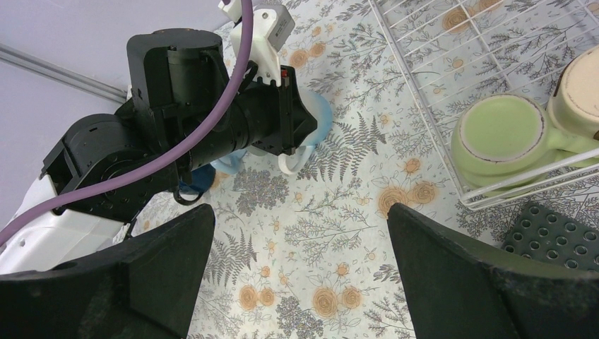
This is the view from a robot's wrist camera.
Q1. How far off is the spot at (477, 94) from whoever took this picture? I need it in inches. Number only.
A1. 15.0

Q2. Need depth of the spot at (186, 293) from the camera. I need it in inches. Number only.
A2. 4.5

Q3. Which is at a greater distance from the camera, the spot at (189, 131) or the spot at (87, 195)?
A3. spot at (189, 131)

